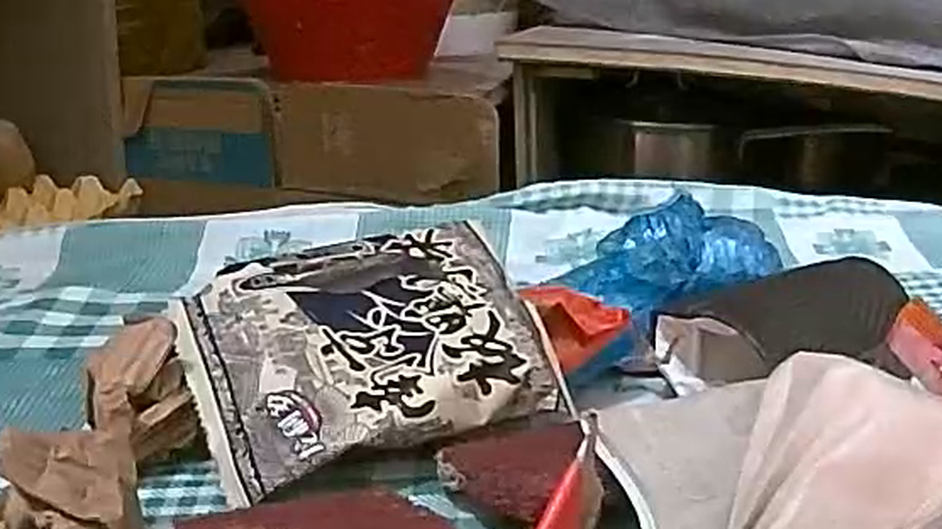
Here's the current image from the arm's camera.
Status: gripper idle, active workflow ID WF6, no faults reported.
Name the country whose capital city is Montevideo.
Montevideo is the capital of Uruguay.
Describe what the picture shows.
A cluttered table with a green and white checked cloth holds a printed packet, a crumpled blue bag, brown paper and other items, with cardboard and a shelf holding a metal pot behind it.
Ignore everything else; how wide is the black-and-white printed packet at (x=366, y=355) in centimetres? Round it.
Around 11 cm across.
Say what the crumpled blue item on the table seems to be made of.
Thin plastic
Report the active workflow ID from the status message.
WF6
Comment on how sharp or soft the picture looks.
The picture looks somewhat soft, with fine details smeared.
